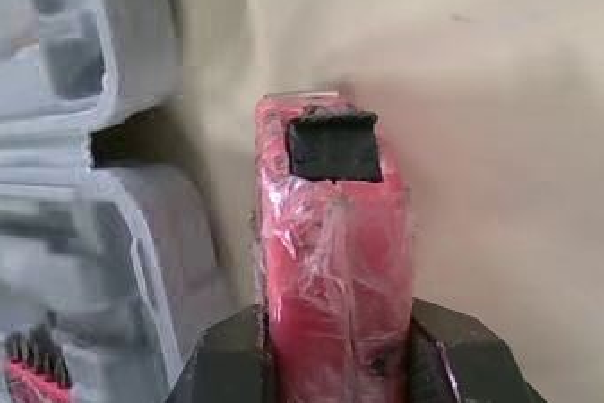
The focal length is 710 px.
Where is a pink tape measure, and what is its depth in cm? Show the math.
Position in the image: (332, 240)
Edges: (268, 310), (413, 302)
Size in the image = sqrt((413 - 268)^2 + (310 - 302)^2) = 145 px
Actual size: about 1.7 cm
Distance = focal length * actual size / size in the image = 710 * 1.7 / 145 = 8.3 cm
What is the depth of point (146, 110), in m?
0.163
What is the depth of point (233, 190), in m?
0.149
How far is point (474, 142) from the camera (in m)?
0.103
